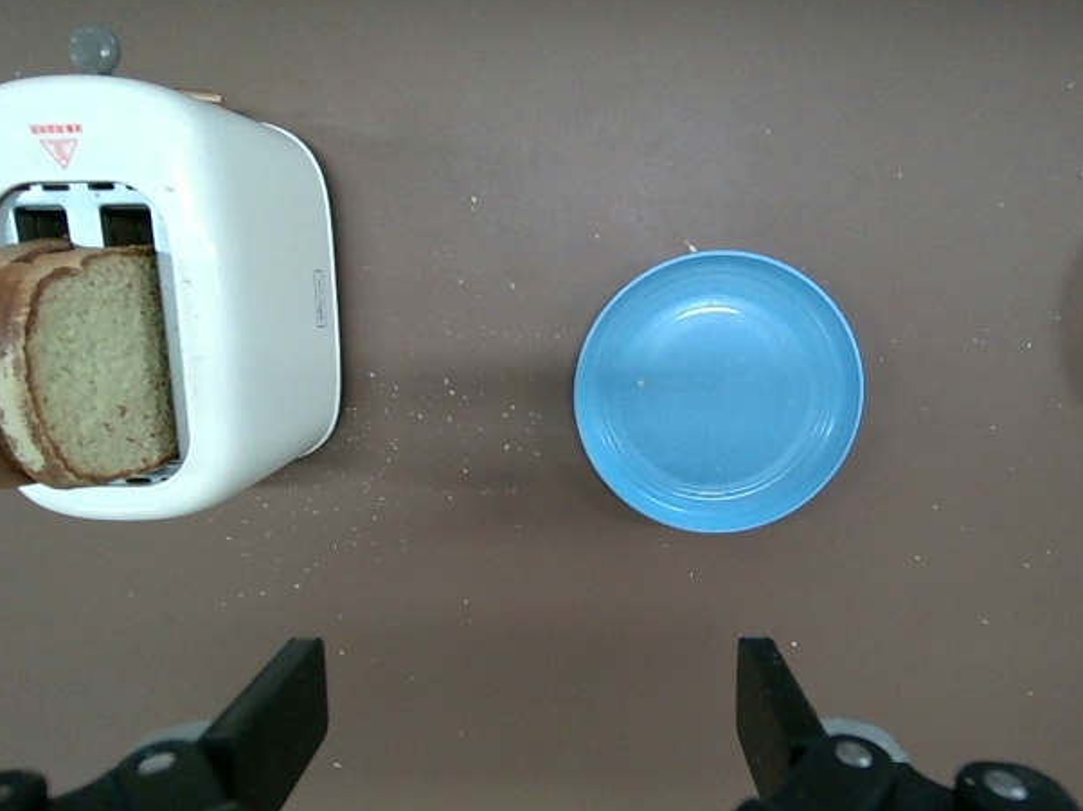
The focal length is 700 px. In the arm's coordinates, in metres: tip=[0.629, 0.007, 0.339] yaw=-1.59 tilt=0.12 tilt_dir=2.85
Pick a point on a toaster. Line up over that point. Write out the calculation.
Toaster: pixel (249, 308)
Where the gripper would land: (578, 384)
Error right in the image ≈ -0.166 m
Error up in the image ≈ 0.066 m
Image right, in the arm's axes = (cos(yaw), sin(yaw)) = (cos(-1.59), sin(-1.59)) = (-0.019, -1.000)
Image up, in the arm's axes = (-sin(yaw), cos(yaw)) = (1.000, -0.019)
Move = error right × image right + error up × image up = -0.166 × (-0.019, -1.000) + 0.066 × (1.000, -0.019) = (0.069, 0.165) m
Goal = tip + move = (0.629, 0.007) + (0.069, 0.165) = (0.698, 0.172) m
Length of the move = √(0.069² + 0.165²) = 0.179 m
Already lined up (within 0.02 m)? 0.179 ≥ 0.02, so no
